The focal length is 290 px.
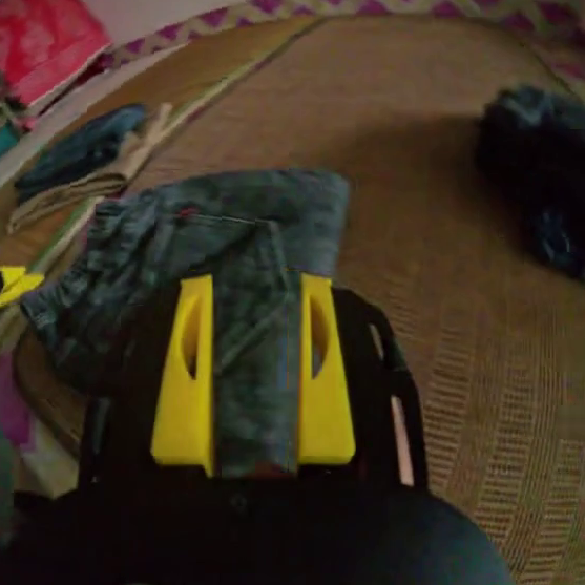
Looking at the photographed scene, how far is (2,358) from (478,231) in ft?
2.873

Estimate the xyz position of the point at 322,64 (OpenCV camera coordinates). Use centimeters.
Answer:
(13.1, -78.7, 85.1)

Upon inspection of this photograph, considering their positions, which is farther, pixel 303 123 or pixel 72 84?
pixel 72 84

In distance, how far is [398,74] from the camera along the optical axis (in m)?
0.717

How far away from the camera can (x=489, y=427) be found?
0.242 m

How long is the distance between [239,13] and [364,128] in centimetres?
227.1

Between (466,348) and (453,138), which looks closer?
(466,348)

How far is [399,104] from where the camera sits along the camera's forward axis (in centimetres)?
60.0

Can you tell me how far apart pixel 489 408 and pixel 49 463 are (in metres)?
0.577

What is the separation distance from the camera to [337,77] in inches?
29.57

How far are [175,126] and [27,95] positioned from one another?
105.47 inches

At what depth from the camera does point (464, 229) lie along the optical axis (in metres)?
0.376

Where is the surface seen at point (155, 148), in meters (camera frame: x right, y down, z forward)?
(-0.363, -0.391, 0.687)

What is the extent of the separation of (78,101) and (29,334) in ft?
8.130

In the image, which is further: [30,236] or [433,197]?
[30,236]

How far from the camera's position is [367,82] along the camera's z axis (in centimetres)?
70.0

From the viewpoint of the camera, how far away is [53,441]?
12.55 inches

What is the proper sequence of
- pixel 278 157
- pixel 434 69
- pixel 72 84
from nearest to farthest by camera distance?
pixel 278 157
pixel 434 69
pixel 72 84

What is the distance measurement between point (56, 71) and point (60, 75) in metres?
0.059

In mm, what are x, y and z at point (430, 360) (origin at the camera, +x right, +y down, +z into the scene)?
(145, 71, 291)

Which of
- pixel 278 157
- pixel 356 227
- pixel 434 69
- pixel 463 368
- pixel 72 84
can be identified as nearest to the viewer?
pixel 463 368

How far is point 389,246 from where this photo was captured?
38.2 cm

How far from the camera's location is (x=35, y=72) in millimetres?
1612
